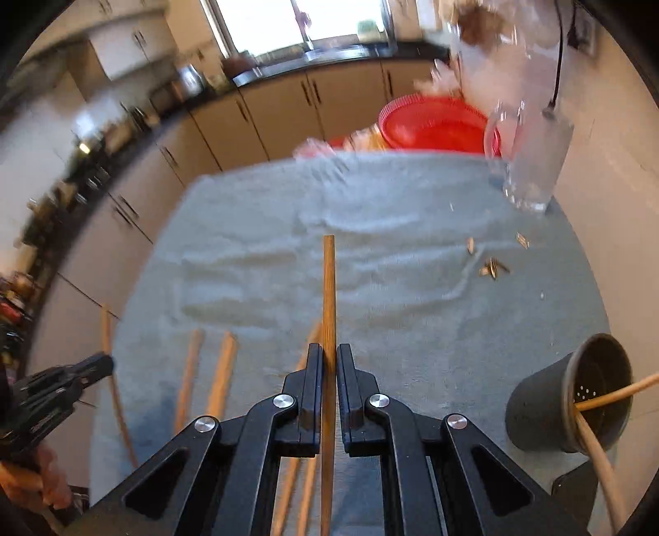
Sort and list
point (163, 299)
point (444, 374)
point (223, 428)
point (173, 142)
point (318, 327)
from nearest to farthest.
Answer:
point (223, 428) < point (444, 374) < point (318, 327) < point (163, 299) < point (173, 142)

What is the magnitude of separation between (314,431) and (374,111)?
139.3cm

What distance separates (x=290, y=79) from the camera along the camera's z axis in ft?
3.117

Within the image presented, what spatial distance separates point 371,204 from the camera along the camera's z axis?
31.9 centimetres

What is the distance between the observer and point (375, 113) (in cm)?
107.0

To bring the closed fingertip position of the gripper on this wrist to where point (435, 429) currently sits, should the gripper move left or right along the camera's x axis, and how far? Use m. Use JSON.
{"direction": "right", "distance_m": 0.035}

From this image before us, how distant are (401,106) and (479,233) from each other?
0.577 meters

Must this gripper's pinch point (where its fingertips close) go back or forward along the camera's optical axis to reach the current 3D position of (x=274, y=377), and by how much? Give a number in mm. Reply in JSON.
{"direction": "forward", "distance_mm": 95}

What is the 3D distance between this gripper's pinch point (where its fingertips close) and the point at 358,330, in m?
0.109

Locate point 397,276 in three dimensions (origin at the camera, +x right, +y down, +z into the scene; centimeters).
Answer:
(7.6, -0.9, 25.4)

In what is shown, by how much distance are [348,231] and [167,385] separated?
0.288 m

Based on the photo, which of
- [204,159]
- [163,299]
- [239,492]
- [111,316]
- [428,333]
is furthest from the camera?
[204,159]

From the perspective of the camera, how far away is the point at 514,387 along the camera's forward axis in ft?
0.551

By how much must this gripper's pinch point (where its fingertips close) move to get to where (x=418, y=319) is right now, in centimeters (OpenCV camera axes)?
(8.8, -0.4, 9.7)

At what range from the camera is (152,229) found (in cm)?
98.0

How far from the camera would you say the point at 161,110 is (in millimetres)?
1030

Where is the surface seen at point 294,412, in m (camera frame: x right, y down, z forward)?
(-0.010, 0.042, 0.075)

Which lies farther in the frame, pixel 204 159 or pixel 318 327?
pixel 204 159

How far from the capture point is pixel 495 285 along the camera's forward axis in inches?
8.79

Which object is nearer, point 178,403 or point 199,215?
point 178,403

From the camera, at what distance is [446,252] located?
0.841 feet

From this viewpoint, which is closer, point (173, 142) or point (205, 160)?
point (173, 142)

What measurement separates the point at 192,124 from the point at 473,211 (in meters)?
1.556

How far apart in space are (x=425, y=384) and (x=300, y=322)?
0.438 ft

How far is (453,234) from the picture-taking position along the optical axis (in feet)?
0.878

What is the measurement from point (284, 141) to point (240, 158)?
321 mm

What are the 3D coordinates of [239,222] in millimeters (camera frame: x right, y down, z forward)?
(-127, -94, 357)
